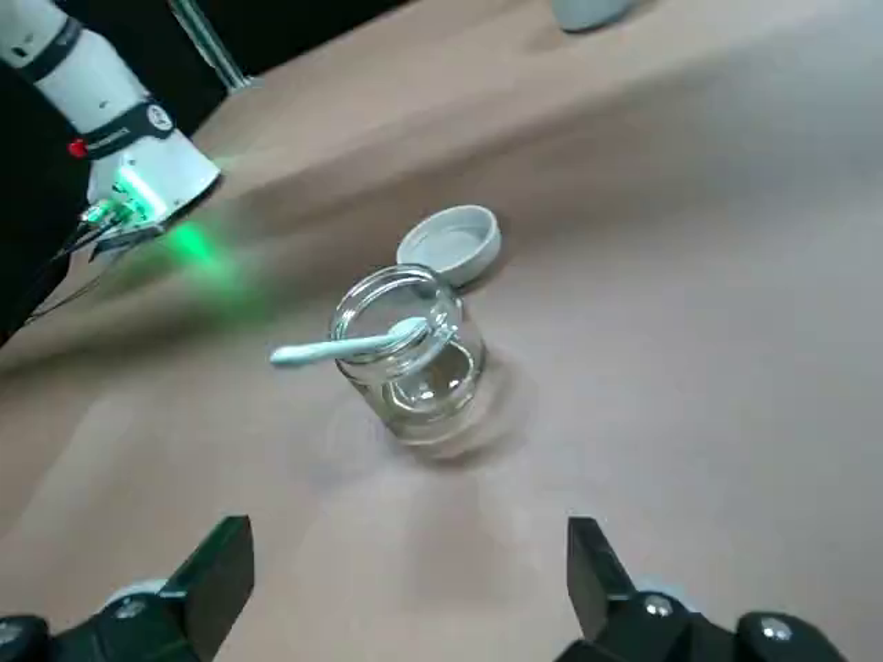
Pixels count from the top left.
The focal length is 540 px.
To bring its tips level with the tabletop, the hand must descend 4.2 inches.
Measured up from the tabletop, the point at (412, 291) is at 2.5 inches.
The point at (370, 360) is 2.5 inches above the tabletop.
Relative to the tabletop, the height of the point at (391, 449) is 0.0 inches.
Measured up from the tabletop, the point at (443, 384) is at 1.1 inches.
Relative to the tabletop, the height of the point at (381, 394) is 1.5 inches.
